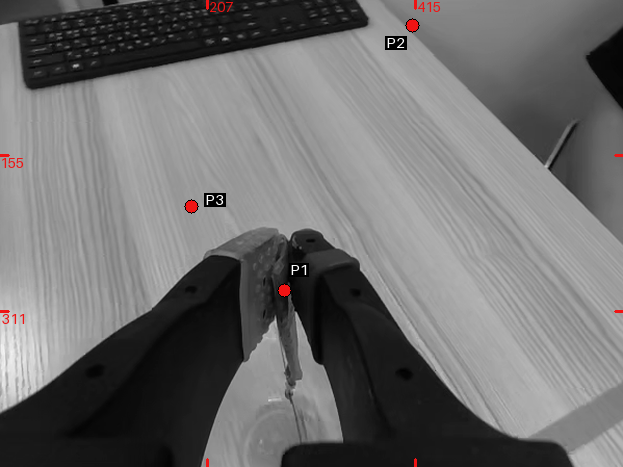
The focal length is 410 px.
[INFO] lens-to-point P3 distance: 38 centimeters
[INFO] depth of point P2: 67 centimeters
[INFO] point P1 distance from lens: 12 centimeters
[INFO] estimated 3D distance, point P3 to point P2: 51 centimeters
